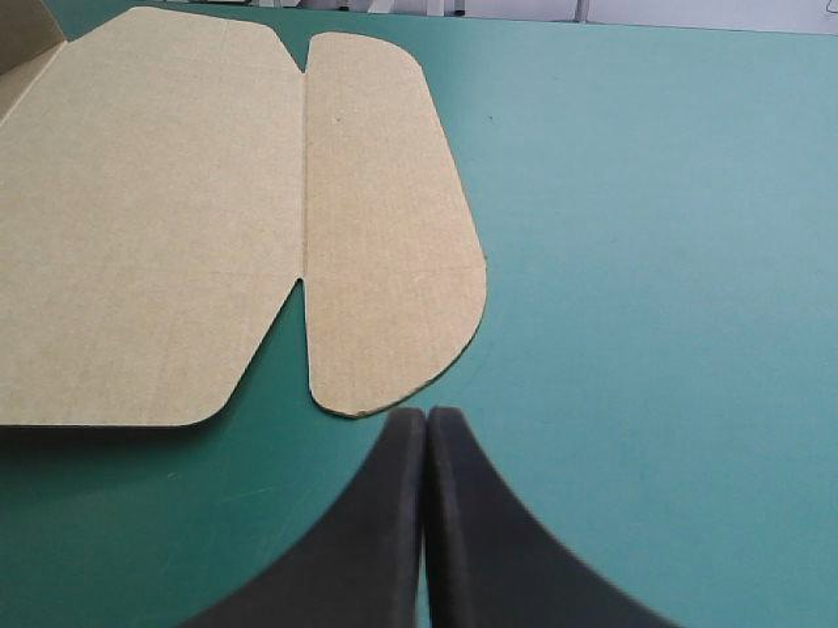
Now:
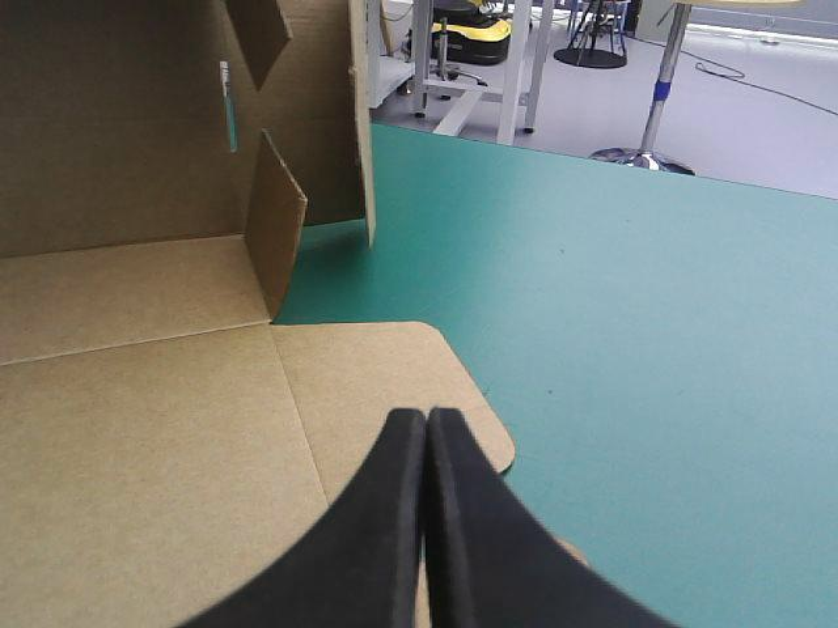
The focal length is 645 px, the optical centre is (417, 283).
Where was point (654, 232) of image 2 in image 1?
[583, 87]
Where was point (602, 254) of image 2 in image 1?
[532, 115]
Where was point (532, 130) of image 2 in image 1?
[463, 11]
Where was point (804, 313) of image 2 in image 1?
[736, 148]
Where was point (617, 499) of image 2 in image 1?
[557, 349]
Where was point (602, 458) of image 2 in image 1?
[541, 313]
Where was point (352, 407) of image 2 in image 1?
[281, 299]
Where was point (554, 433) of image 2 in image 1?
[491, 297]
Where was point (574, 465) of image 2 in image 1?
[512, 323]
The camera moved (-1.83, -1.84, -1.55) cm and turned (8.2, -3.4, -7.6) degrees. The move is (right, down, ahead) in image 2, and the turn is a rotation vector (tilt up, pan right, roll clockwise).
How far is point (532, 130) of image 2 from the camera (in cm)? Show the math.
Match in image 1: (463, 11)
Lens distortion: small
Without the rotation = (463, 11) rotated by (-8.2, 3.4, 7.6) degrees = (527, 123)
Parallax in y = 123 − 130 = -7 px, too small to triangulate
Estimated depth ≈ 305.0 cm
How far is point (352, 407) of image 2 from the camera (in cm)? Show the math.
Match in image 1: (281, 299)
Lens distortion: small
Without the rotation = (281, 299) rotated by (-8.2, 3.4, 7.6) degrees = (312, 376)
Parallax in x = 312 − 352 = -40 px
Pixels from centre = 312 − 417 = -105 px
Depth = (focal length × move right − pixels from centre × move ahead) ÷ parallax = (645 × (-1.83) − (-105) × (-1.55)) ÷ (-40) = (-1180.35 − 162.75) ÷ (-40) = -1343.1 ÷ (-40) = 33.6 cm
